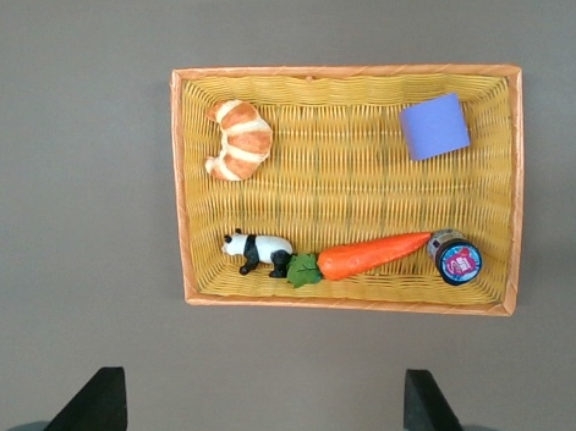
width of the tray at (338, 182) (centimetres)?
28.0 cm
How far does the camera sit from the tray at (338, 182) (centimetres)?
60.7 cm
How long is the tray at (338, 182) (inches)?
15.7 in
